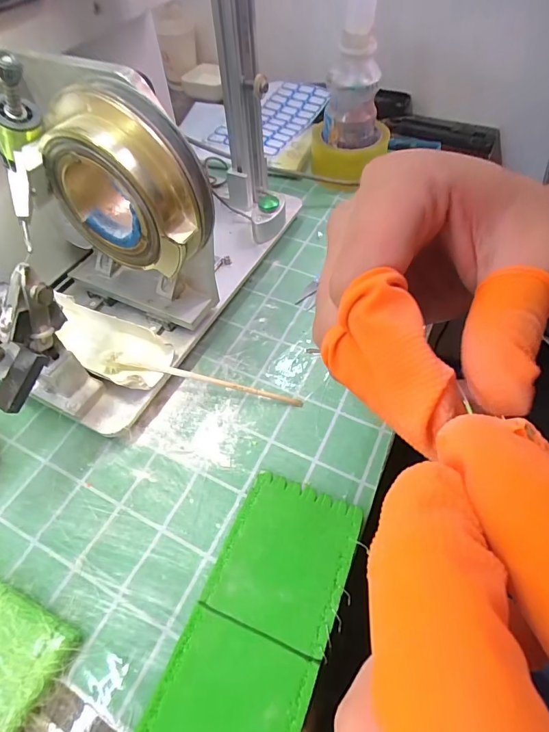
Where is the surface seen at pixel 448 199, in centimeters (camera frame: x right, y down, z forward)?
(5.7, -5.4, 13.1)

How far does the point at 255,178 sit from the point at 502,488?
469 millimetres

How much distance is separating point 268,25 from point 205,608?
640 millimetres

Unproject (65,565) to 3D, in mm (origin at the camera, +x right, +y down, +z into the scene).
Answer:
(-143, 136, 274)

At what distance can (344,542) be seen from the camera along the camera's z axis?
0.865ft

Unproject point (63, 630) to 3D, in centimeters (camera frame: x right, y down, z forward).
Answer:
(-12.8, 16.1, 24.4)

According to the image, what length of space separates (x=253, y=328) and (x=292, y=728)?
11.58 inches

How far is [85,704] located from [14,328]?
222mm

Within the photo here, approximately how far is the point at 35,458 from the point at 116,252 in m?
0.18

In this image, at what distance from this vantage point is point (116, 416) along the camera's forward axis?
1.045 feet

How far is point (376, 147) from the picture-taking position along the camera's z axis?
1.586 feet

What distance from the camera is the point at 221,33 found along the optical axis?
1.150 feet

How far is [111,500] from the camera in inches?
11.84

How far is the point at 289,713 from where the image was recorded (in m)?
0.22

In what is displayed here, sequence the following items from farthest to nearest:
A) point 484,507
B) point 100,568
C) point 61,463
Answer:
point 61,463 → point 100,568 → point 484,507

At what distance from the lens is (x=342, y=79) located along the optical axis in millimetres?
444

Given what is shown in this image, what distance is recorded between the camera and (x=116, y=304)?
1.262ft

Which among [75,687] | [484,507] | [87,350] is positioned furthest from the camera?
[87,350]

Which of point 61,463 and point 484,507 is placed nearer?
point 484,507

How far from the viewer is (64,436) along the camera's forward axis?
1.084ft

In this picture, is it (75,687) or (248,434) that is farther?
(248,434)

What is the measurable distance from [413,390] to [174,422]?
0.870 ft

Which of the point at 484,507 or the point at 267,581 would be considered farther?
the point at 267,581
